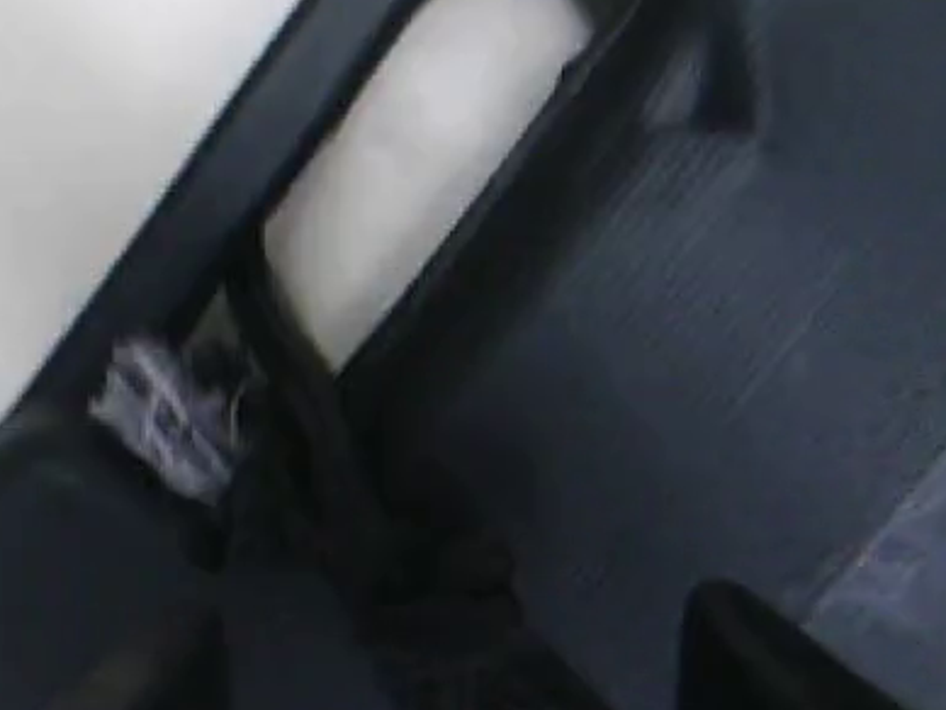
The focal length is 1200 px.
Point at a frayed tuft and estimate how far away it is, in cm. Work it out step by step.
Position in the image: (156, 409)
Opposite edges: (108, 365), (234, 473)
Apparent size = sqrt((234 - 108)^2 + (473 - 365)^2) = 166 px
Real size ≈ 2.2 cm
Depth = focal length * real size / apparent size = 1200 * 2.2 / 166 = 15.9 cm
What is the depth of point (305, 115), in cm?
16.1
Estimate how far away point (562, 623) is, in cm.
16.6
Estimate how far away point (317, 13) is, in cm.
15.8
